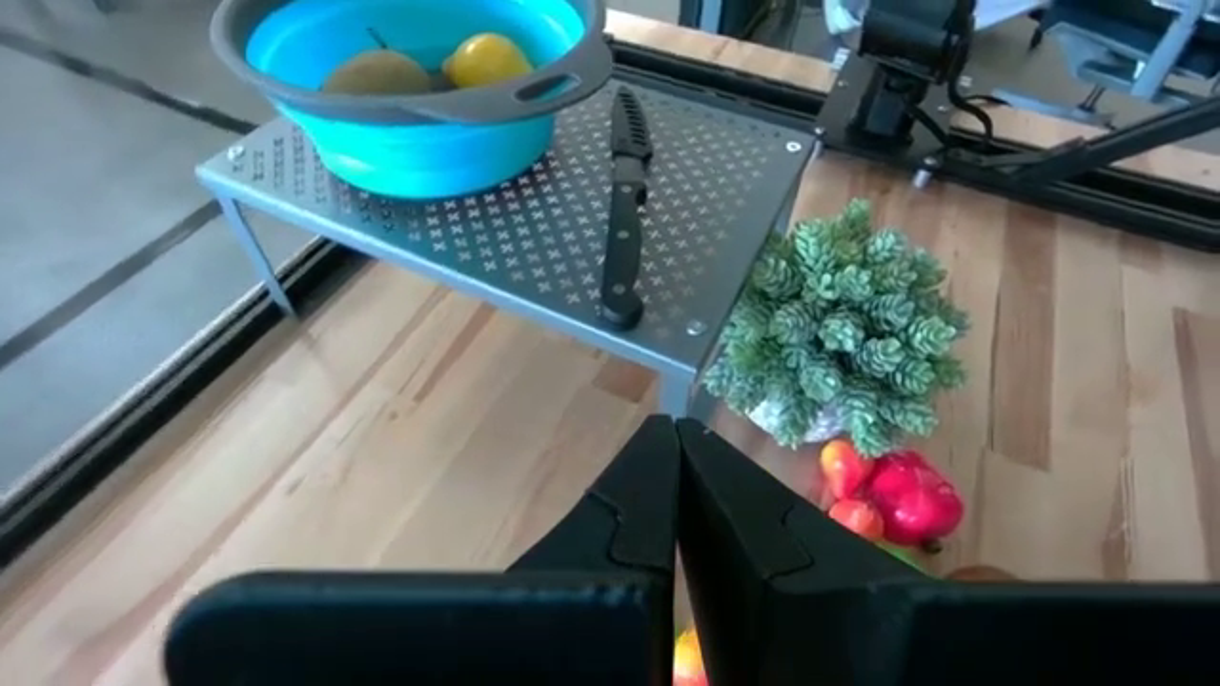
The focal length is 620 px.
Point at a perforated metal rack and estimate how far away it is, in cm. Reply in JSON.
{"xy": [506, 241], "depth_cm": 33.1}
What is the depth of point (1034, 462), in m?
0.409
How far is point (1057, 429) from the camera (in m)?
0.425
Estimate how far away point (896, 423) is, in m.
0.323
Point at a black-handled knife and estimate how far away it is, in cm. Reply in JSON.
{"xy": [630, 124], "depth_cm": 39.4}
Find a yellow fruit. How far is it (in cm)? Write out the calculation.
Position in the image: (485, 63)
Edge pixels: (442, 69), (520, 50)
Size in pixels = sqrt((520 - 442)^2 + (69 - 50)^2) = 80 px
Real size: about 5.1 cm
Distance from the camera = focal length * real size / size in pixels = 620 * 5.1 / 80 = 39.5 cm
